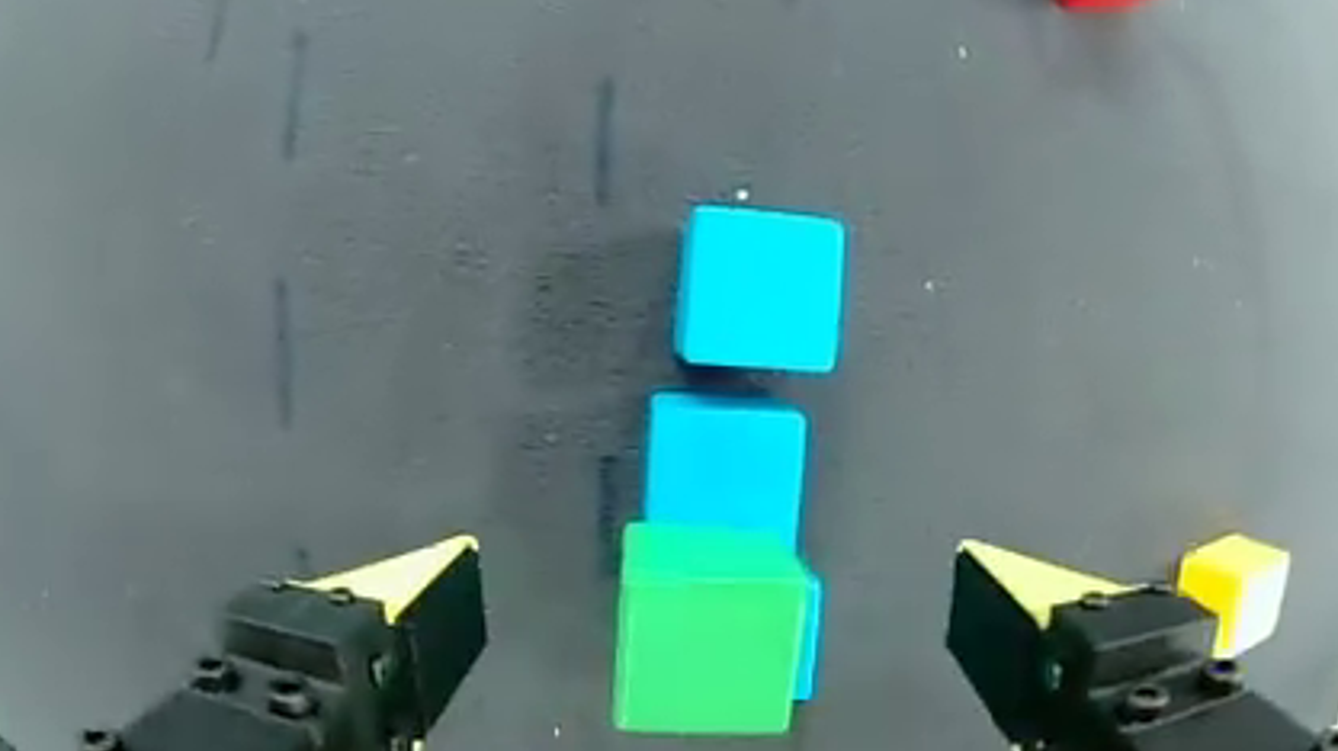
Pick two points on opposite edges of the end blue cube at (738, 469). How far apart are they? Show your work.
Real size ≈ 3.1 cm
Endpoints: (645, 458), (805, 477)
Apparent size = √((805 - 645)² + (477 - 458)²) = 161 px
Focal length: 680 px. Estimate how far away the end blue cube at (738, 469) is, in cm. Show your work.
Depth = focal length · real size / apparent size = 680 · 3.1 / 161 = 13.1 cm
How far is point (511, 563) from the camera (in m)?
0.150
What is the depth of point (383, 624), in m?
0.075
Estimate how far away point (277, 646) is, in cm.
6.3
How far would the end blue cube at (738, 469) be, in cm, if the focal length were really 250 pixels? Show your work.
Depth = focal length · real size / apparent size = 250 · 3.1 / 161 = 4.8 cm
